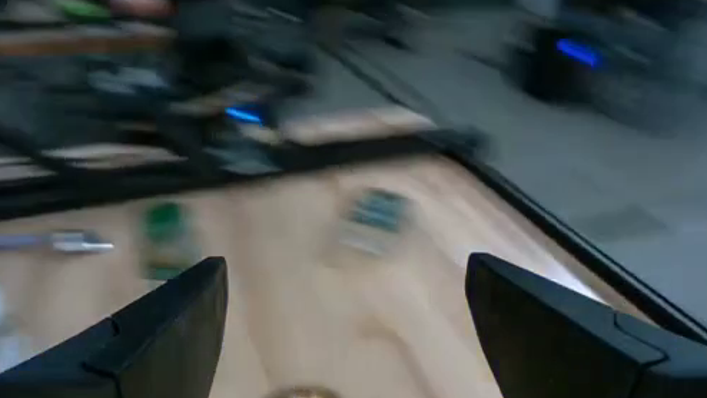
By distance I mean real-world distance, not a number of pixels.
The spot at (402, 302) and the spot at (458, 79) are 3748 mm apart.
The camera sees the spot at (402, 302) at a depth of 448 mm.
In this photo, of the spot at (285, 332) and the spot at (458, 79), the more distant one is the spot at (458, 79).
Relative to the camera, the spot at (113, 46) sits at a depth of 1350 mm.
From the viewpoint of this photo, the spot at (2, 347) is 287 mm away.
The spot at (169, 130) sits 397 mm from the camera.
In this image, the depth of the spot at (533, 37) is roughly 3509 mm.
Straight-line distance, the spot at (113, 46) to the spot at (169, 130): 1177 mm.
